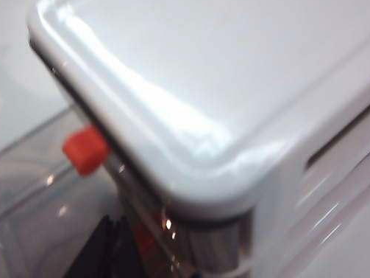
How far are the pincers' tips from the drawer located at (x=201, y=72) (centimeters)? About 5 centimeters
